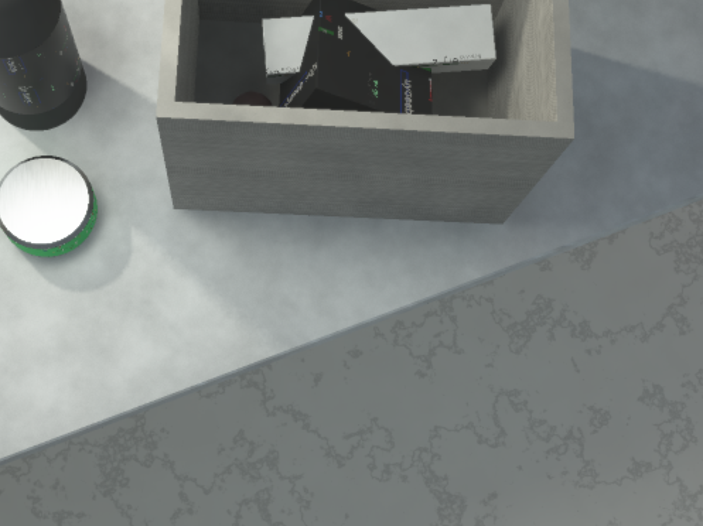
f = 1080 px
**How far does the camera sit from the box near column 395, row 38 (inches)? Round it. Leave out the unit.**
36

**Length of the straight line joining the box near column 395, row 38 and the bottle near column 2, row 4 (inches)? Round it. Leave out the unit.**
13

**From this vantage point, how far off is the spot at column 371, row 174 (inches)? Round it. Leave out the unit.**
34

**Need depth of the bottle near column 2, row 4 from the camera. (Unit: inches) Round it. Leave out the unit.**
29

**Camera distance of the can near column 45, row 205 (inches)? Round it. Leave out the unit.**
36

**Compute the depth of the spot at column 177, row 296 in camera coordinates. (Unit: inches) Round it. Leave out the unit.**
37

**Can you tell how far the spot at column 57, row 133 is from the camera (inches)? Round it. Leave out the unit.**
38

